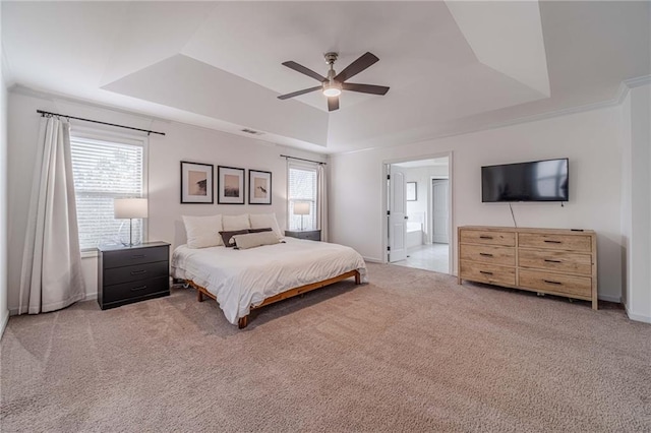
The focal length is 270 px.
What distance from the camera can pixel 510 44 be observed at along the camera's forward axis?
2545 millimetres

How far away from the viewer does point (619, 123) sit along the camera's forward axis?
333cm

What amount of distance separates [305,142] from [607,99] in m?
4.30

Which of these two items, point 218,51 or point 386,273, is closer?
point 218,51

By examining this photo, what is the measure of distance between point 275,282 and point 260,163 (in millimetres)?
3069

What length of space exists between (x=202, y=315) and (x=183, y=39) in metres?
2.83

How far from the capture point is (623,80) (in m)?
2.79

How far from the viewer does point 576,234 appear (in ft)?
10.5

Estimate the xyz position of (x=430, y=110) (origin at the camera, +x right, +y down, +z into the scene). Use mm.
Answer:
(1532, -1547, 3938)

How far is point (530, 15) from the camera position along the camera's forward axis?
83.4 inches

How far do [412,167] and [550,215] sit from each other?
520 centimetres

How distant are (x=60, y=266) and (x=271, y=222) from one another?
9.16 feet

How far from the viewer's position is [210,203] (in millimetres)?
4609

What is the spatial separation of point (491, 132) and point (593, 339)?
10.2ft

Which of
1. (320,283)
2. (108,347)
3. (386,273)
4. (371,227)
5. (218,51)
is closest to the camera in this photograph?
(108,347)

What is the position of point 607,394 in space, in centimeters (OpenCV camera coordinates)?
(179, 113, 171)

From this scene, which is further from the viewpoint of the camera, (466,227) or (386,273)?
(386,273)

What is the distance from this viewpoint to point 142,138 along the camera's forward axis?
3.88 meters

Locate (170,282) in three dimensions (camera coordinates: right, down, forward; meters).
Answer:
(-2.28, 0.97, 3.98)

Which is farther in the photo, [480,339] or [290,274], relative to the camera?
[290,274]

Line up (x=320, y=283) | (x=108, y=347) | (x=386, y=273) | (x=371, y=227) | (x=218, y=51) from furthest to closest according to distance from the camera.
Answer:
(x=371, y=227) → (x=386, y=273) → (x=320, y=283) → (x=218, y=51) → (x=108, y=347)

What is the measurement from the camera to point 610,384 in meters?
1.80

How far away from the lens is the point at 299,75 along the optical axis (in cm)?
338
